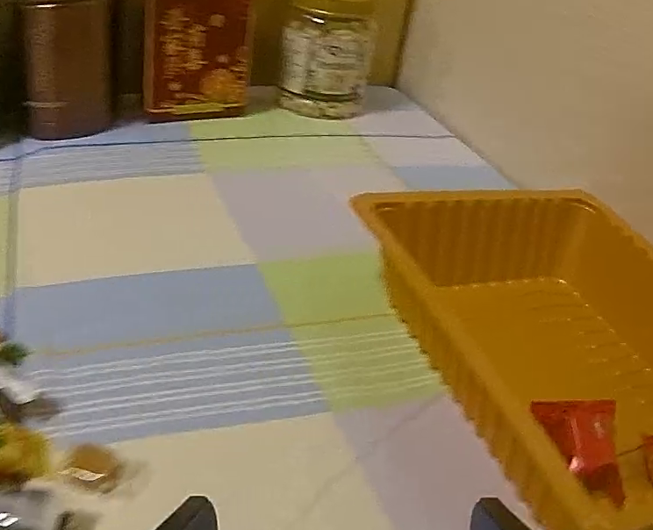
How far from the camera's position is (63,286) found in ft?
1.376

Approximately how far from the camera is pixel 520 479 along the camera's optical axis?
12.00 inches

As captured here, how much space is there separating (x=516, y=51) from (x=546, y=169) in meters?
0.129

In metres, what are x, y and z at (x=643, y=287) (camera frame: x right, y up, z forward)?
(0.228, -0.011, 0.435)

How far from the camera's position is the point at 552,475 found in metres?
0.252

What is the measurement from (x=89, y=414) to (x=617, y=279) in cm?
37.3

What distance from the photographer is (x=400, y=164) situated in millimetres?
643

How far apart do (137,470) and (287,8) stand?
1.921 ft

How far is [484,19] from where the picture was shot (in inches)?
26.14

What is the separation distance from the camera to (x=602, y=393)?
396 millimetres

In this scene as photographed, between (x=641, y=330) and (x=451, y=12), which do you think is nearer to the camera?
(x=641, y=330)

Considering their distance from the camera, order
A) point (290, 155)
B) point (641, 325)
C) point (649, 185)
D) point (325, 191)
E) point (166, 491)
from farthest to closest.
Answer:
1. point (290, 155)
2. point (325, 191)
3. point (649, 185)
4. point (641, 325)
5. point (166, 491)

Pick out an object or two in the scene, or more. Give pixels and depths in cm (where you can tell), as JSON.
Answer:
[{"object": "clear jar", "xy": [327, 51]}, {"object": "orange ribbed plastic tray", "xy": [548, 217], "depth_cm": 48.1}, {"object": "red box", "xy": [199, 41], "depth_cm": 62.0}, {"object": "brown tin", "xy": [66, 36], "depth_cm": 55.9}]

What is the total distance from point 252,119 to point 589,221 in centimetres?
36.5

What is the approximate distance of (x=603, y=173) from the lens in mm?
534

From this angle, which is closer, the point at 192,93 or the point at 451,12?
the point at 192,93

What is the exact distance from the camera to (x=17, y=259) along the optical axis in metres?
0.438

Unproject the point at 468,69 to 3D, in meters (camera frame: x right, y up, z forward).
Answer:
(0.155, 0.221, 0.702)
